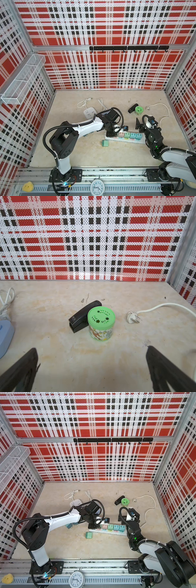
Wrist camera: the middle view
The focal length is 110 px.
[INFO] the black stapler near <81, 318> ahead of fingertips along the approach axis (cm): 16.5
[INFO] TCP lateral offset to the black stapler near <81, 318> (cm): 2.2 to the left
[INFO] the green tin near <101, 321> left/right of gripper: right
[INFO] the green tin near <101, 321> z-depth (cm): 25.8
